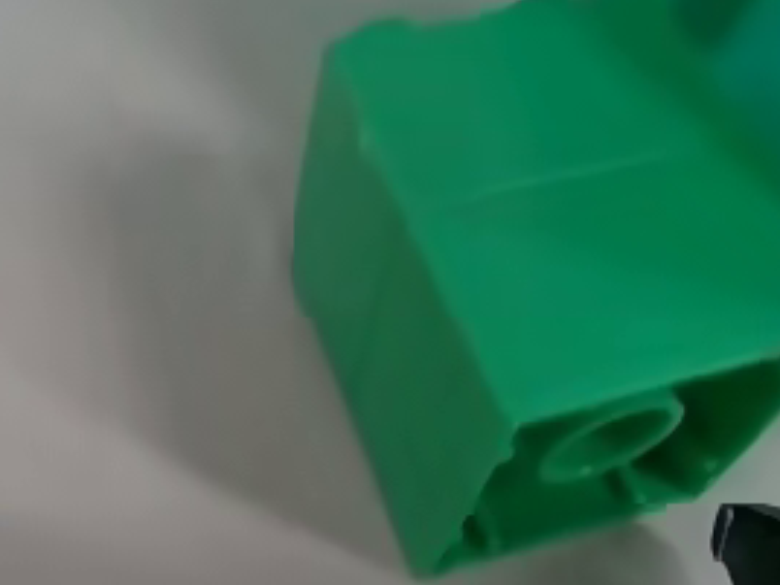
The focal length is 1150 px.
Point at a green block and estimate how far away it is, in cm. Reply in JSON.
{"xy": [568, 295], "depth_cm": 8.6}
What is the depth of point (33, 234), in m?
0.117
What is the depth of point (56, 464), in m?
0.109
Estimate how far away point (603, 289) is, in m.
0.087
